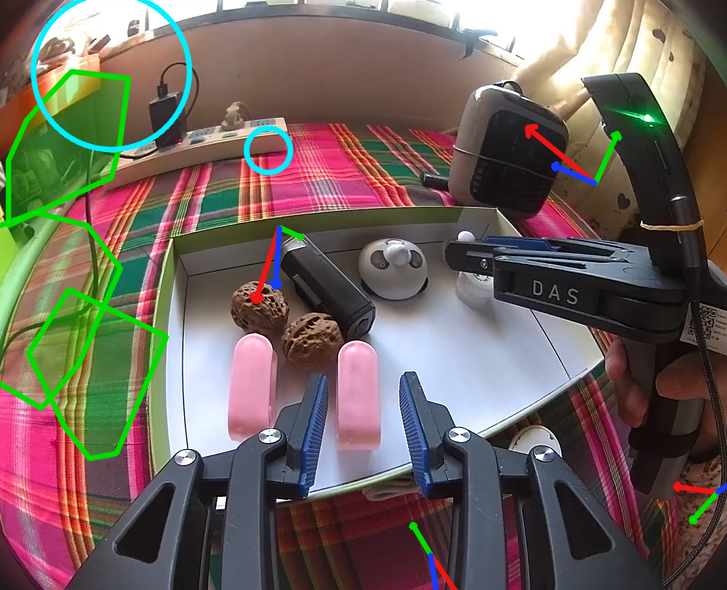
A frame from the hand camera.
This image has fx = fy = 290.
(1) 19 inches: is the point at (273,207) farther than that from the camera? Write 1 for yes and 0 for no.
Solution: 0
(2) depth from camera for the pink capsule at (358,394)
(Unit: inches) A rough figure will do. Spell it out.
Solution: Four inches
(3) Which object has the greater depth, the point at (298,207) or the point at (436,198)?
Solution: The point at (436,198)
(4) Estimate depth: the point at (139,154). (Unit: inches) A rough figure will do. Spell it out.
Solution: Ten inches
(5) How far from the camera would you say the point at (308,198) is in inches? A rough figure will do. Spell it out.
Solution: Nine inches
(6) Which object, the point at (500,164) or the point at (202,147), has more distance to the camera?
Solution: The point at (202,147)
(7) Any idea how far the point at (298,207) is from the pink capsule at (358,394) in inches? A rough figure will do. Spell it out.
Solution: Seven inches
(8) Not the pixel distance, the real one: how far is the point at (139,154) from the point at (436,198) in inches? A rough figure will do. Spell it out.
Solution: Fourteen inches
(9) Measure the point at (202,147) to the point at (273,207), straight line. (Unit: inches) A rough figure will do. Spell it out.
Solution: Six inches
